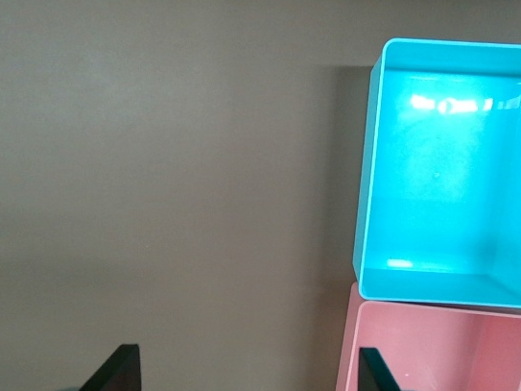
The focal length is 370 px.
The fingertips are 409 mm off the tabletop.
